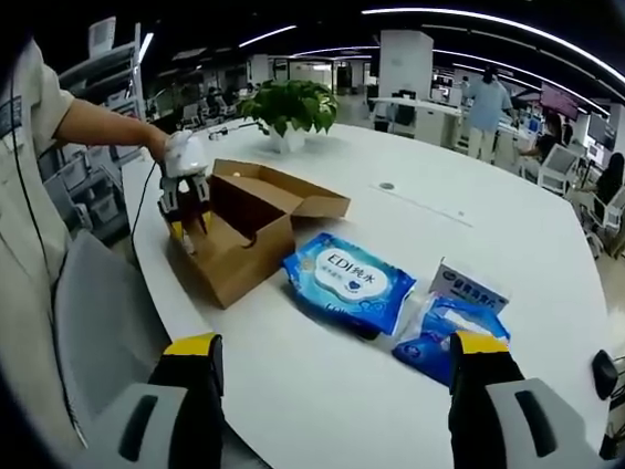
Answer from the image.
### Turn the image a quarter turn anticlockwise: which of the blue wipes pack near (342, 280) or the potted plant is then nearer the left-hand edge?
The potted plant

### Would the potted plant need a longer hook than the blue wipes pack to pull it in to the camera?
Yes

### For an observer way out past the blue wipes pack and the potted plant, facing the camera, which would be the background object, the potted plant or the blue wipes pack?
The blue wipes pack

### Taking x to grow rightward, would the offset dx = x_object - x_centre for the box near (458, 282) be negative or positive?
Positive

